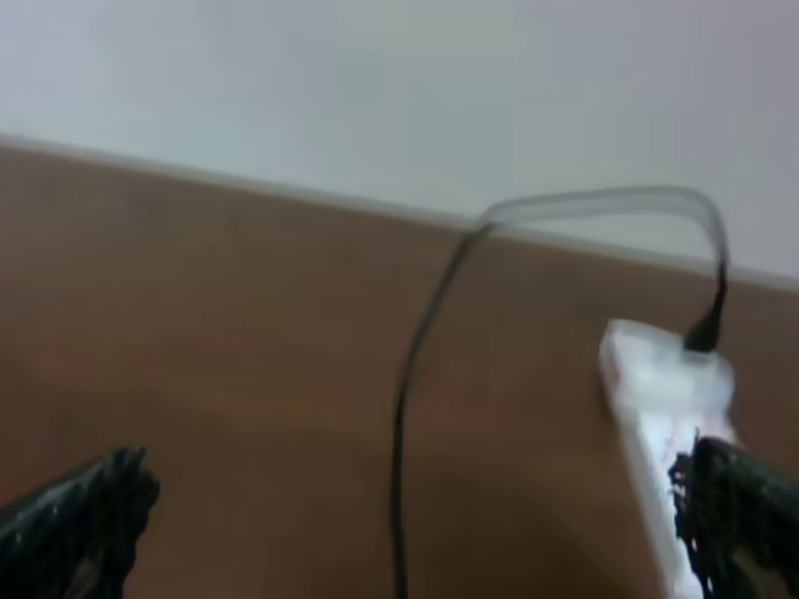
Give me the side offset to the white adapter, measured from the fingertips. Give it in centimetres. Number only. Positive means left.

-15.5

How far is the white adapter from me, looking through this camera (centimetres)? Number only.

31.7

